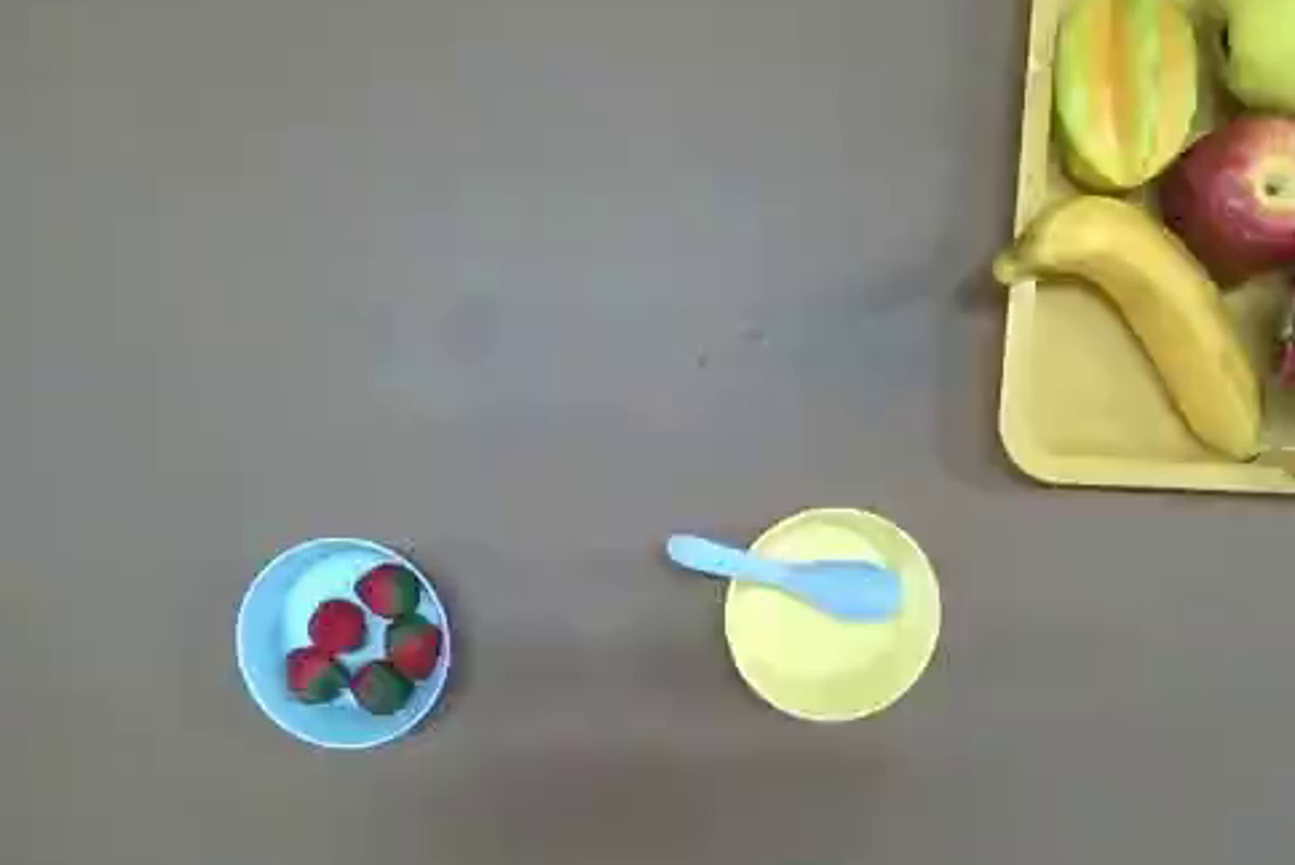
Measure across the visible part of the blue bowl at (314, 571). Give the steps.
Physical size ≈ 11.8 cm
Edge pixels: (343, 539), (343, 748)
Apparent size = 748 - 539 = 209 px
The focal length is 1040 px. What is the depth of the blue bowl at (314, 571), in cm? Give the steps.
Depth = focal length × physical size / apparent size = 1040 × 11.8 / 209 = 58.7 cm
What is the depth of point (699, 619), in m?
0.62
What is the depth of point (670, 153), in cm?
58.6
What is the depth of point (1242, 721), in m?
0.62
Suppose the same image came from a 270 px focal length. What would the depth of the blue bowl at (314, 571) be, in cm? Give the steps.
Depth = focal length × physical size / apparent size = 270 × 11.8 / 209 = 15.2 cm
